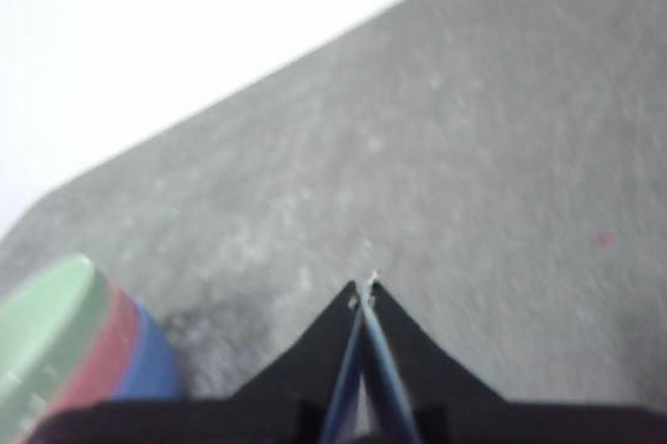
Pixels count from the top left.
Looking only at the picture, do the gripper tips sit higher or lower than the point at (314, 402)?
Higher
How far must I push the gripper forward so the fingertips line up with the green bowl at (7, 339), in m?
0.189 m
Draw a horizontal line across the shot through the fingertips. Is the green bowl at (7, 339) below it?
Yes
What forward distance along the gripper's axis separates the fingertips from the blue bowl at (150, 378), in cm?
13.6 cm
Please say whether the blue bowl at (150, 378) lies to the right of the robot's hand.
No
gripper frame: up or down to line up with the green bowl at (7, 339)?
Down
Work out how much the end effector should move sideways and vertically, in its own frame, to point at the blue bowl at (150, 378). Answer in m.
0.120 m to the left, 0.140 m down
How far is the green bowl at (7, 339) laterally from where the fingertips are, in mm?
236 mm to the left
